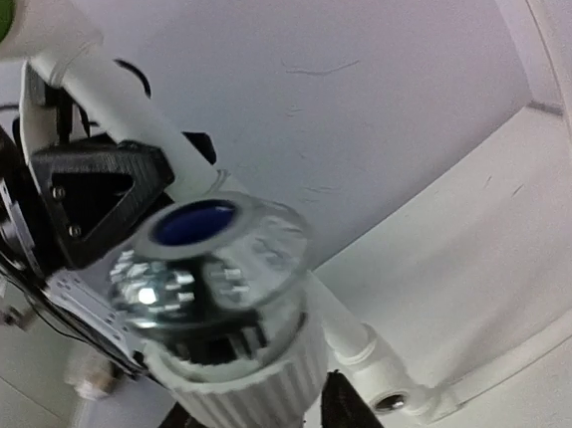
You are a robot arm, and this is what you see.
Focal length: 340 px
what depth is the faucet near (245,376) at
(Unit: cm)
approx. 5.5 cm

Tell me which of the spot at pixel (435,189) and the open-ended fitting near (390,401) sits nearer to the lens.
the open-ended fitting near (390,401)

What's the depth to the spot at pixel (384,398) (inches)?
approx. 8.2 in

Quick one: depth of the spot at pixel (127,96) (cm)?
approx. 13.1 cm

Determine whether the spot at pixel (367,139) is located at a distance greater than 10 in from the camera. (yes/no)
yes

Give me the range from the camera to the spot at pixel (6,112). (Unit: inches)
approx. 17.1 in

